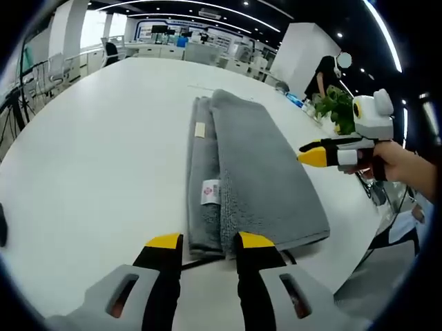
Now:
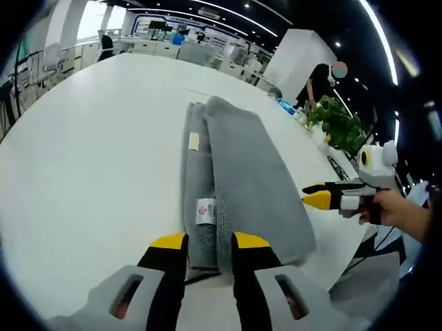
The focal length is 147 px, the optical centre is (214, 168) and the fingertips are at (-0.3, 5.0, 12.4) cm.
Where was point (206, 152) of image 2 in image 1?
[212, 139]
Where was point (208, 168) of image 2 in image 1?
[213, 153]
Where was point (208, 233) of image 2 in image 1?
[212, 212]
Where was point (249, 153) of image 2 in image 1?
[256, 139]
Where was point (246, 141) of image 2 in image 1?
[252, 129]
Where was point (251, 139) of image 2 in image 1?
[258, 127]
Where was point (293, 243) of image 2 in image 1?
[304, 226]
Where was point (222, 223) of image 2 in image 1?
[226, 201]
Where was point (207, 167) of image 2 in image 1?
[213, 152]
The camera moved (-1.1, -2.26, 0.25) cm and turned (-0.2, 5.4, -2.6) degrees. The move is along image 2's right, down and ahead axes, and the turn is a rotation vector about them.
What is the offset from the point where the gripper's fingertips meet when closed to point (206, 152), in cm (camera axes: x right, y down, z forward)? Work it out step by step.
In image 1: (212, 139)
Lens distortion: small
With the camera's turn undone = (212, 139) rotated by (0.2, -5.4, 2.6) degrees = (199, 138)
Disparity in y = 138 - 152 = -14 px
Pixels from centre = 138 - 168 = -30 px
Depth = (focal length · move down - pixels from centre · move ahead) / disparity = (147 · (-2.26) - (-30) · 0.25) / (-14) = (-332.22 - (-7.5)) / (-14) = -324.72 / (-14) = 23.2 cm
Right of the camera ≈ -1.4 cm
Down from the camera ≈ -2.4 cm
Offset = (right, down, depth) - fingertips = (-1.4, -2.4, 23.2) - (-0.3, 5.0, 12.4) = (-1.1, -7.4, 10.8) cm
Between the fingers? no
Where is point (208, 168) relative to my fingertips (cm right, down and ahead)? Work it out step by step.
In image 1: (213, 153)
Lens distortion: small
With the camera's turn undone = (213, 153) rotated by (0.2, -5.4, 2.6) degrees = (200, 152)
Disparity in y = 152 - 168 = -16 px
Pixels from centre = 152 - 168 = -16 px
Depth = (focal length · move down - pixels from centre · move ahead) / disparity = (147 · (-2.26) - (-16) · 0.25) / (-16) = (-332.22 - (-4)) / (-16) = -328.22 / (-16) = 20.5 cm
Right of the camera = (x - centre x) · depth / focal length = (208 - 214) · 20.5 / 147 = -0.8 cm
Down from the camera = (y - centre y) · depth / focal length = (168 - 168) · 20.5 / 147 = 0.0 cm
Offset = (right, down, depth) - fingertips = (-0.8, 0.0, 20.5) - (-0.3, 5.0, 12.4) = (-0.5, -5.0, 8.1) cm
Between the fingers? no
